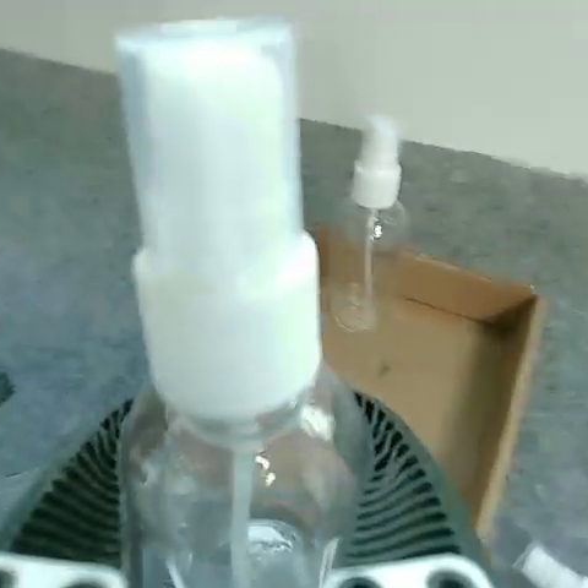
> Using the bottle at pixel x=369, y=235 as the anchor, which vertical direction in the image is the cardboard box at pixel x=447, y=358? Answer up or down.
down
> Determine whether the cardboard box at pixel x=447, y=358 must move left or right to become horizontally centred in the image.
left
> Does the bottle at pixel x=369, y=235 measure under 2cm across? Reply YES or NO.
NO
